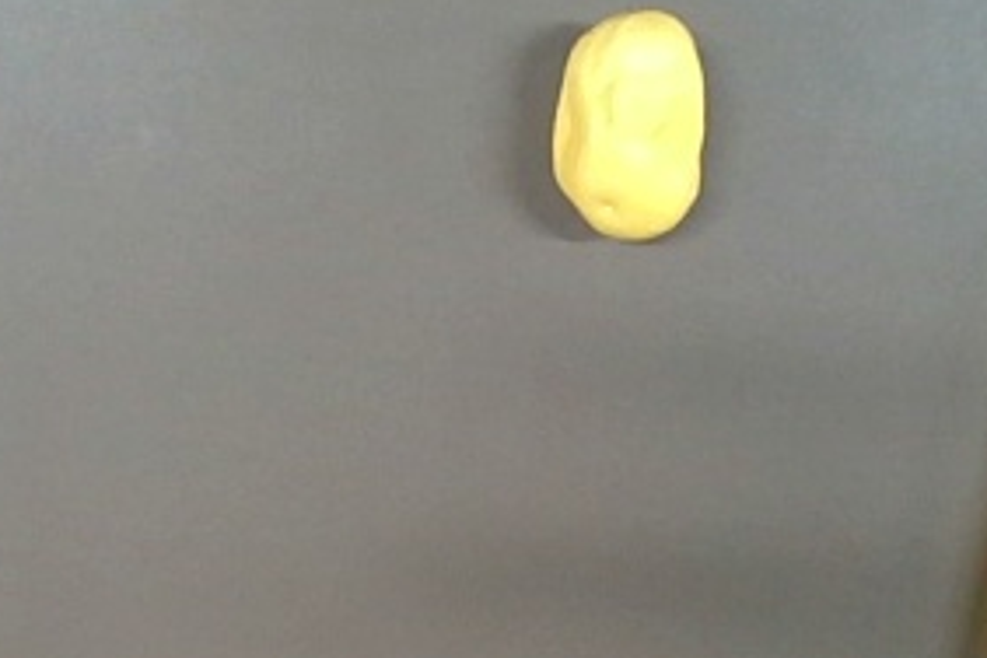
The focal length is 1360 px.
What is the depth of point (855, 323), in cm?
57.2
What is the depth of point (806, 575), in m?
0.594
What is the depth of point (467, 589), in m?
0.603
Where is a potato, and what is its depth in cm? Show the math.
Pixel: (635, 124)
Edges: (628, 12), (628, 239)
Size in the image = 239 − 12 = 227 px
Real size ≈ 8.7 cm
Depth = focal length × real size / size in the image = 1360 × 8.7 / 227 = 52.1 cm
